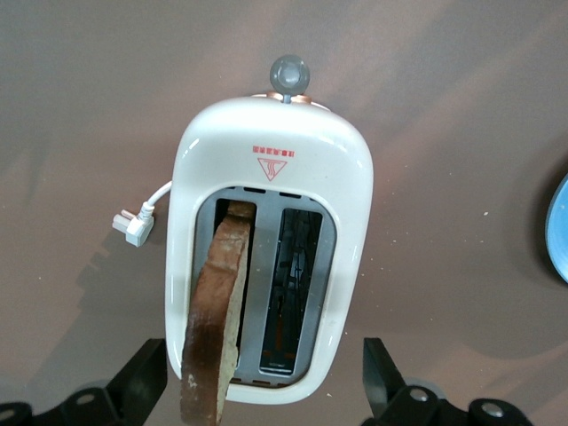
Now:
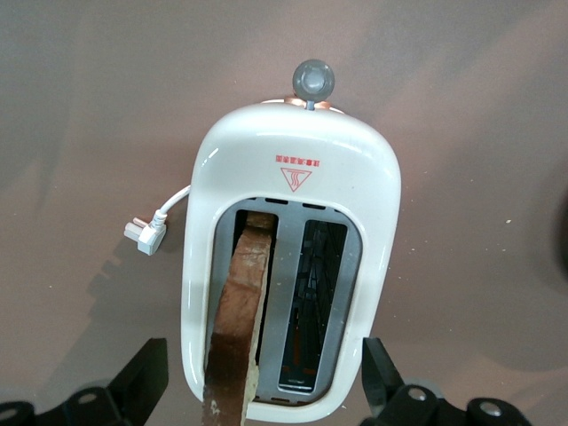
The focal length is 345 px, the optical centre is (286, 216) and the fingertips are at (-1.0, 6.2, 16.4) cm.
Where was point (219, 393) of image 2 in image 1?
[196, 367]
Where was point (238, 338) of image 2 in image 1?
[214, 316]
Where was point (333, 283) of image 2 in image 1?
[311, 270]
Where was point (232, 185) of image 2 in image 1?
[212, 174]
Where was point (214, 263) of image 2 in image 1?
[195, 250]
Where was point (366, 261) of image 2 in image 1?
[341, 248]
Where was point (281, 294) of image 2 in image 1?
[261, 279]
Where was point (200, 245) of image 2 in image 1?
[181, 232]
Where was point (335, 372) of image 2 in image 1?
[313, 355]
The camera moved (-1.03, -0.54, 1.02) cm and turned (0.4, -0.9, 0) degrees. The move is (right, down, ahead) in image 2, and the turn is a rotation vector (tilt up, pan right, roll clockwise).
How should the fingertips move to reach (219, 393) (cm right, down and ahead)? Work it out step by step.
In image 1: (196, 367)
Lens distortion: small
Corrected for the turn = (196, 367) rotated by (-0.4, 0.9, 0) degrees = (201, 369)
Disparity in y = 369 - 393 = -24 px
Pixels from centre = 369 - 216 = 153 px
Depth = (focal length * move down - pixels from centre * move ahead) / disparity = (345 * (-0.54) - 153 * 1.02) / (-24) = (-186.3 - 156.06) / (-24) = -342.36 / (-24) = 14.3 cm
Right of the camera = (x - centre x) * depth / focal length = (219 - 286) * 14.3 / 345 = -2.8 cm
Down from the camera = (y - centre y) * depth / focal length = (393 - 216) * 14.3 / 345 = 7.3 cm
From the fingertips = (right, down, depth) - fingertips = (-2.8, 7.3, 14.3) - (-1.0, 6.2, 16.4) = (-1.8, 1.1, -2.1) cm
Would the fingertips close on that exact spot? yes
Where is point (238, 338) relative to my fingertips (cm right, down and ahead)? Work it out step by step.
In image 1: (214, 316)
Lens distortion: small
Corrected for the turn = (214, 316) rotated by (-0.4, 0.9, 0) degrees = (219, 318)
Disparity in y = 318 - 338 = -20 px
Pixels from centre = 318 - 216 = 102 px
Depth = (focal length * move down - pixels from centre * move ahead) / disparity = (345 * (-0.54) - 102 * 1.02) / (-20) = (-186.3 - 104.04) / (-20) = -290.34 / (-20) = 14.5 cm
Right of the camera = (x - centre x) * depth / focal length = (238 - 286) * 14.5 / 345 = -2.0 cm
Down from the camera = (y - centre y) * depth / focal length = (338 - 216) * 14.5 / 345 = 5.1 cm
From the fingertips = (right, down, depth) - fingertips = (-2.0, 5.1, 14.5) - (-1.0, 6.2, 16.4) = (-1.0, -1.1, -1.9) cm
Would the fingertips close on that exact spot? maybe
